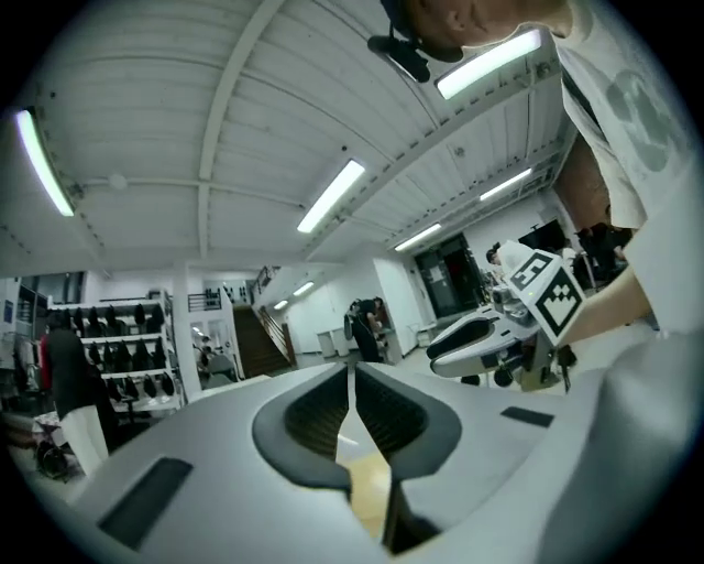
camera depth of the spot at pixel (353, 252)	4.41 meters.
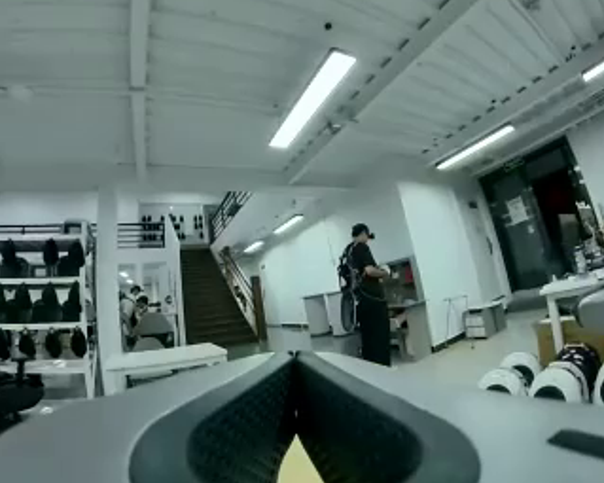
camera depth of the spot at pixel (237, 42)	1.85 meters.
